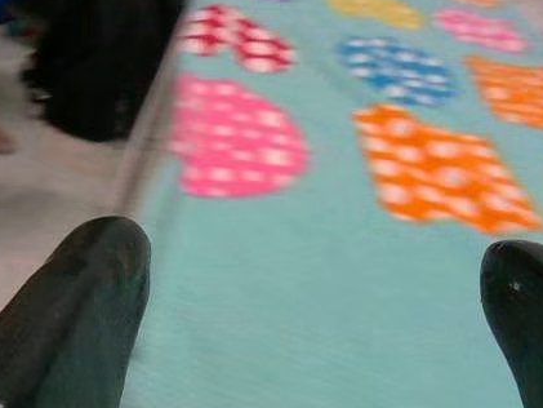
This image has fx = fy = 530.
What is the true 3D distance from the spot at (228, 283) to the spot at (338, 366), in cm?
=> 7.2
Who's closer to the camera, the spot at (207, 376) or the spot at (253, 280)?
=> spot at (207, 376)
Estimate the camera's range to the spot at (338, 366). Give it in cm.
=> 25.3
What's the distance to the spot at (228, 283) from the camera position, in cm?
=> 27.9
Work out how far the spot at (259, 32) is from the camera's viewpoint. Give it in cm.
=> 53.0
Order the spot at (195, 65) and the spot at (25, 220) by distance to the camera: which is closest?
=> spot at (195, 65)
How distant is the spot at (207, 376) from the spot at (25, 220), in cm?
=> 71.5
